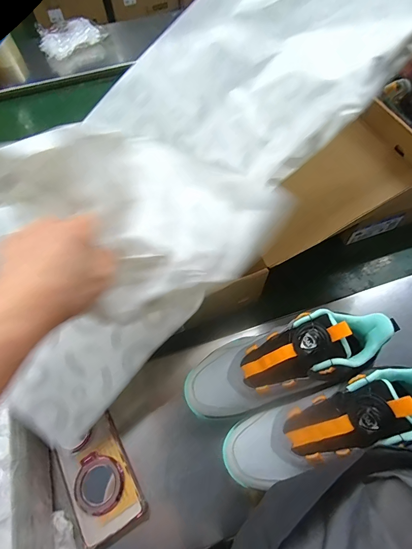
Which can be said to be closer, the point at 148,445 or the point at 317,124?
the point at 317,124

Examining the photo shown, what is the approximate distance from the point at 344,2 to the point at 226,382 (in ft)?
1.606

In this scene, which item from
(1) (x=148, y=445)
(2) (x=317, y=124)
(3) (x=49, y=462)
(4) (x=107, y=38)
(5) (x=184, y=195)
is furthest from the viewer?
(4) (x=107, y=38)

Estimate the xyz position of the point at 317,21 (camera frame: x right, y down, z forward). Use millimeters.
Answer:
(141, -318, 398)

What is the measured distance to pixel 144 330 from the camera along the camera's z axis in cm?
40.8

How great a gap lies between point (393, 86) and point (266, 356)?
422 mm

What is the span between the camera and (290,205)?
355 mm

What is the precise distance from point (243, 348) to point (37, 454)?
293 millimetres

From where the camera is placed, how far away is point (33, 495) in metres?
0.366

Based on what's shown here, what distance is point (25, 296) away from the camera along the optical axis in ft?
0.648

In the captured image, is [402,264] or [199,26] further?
[402,264]

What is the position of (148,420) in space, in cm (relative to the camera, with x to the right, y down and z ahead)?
(-10.9, 28.0, 60.5)

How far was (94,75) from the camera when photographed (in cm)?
85.0

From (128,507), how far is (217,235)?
347mm

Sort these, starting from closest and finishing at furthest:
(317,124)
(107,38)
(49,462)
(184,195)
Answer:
1. (184,195)
2. (317,124)
3. (49,462)
4. (107,38)

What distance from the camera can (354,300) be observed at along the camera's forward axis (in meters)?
0.529

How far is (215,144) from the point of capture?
43.1 centimetres

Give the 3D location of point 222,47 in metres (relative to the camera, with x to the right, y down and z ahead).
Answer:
(0.022, -0.301, 0.420)

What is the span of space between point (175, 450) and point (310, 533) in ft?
1.355

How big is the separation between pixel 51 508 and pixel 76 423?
10.6 centimetres

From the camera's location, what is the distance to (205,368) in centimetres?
41.9

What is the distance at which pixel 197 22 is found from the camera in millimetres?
413
